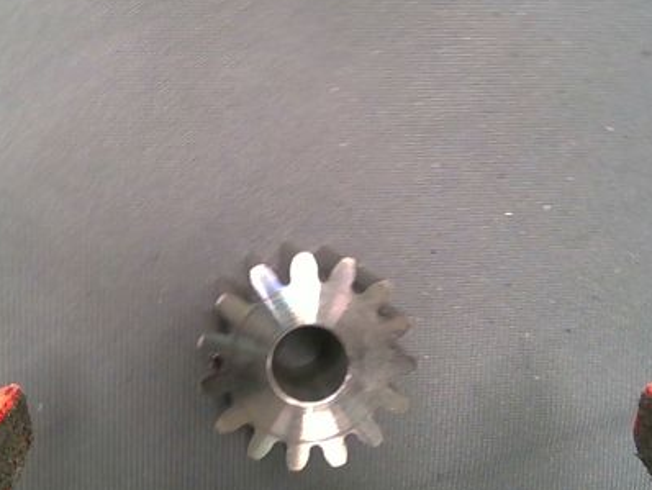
### How far does the smaller gear at column 308, row 356 lie from the point of view of this shot? Use centimeters. No need to be exact. Format: JSON
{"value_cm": 13}

### How far does point column 118, row 343 lie from the point of view of this shot? Use centimeters. No need to be exact. Format: JSON
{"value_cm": 13}

### How far does point column 104, row 15 lie from the point of view of this shot? Use centimeters. No need to be exact. Format: JSON
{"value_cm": 12}

### How far does point column 5, row 371 lie from the point of view of this shot? Use centimeters. No need to be exact. Format: JSON
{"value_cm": 13}

### How far does point column 166, row 299 lie from the point of view of this shot? Use centimeters. No need to be exact. Format: JSON
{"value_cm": 13}

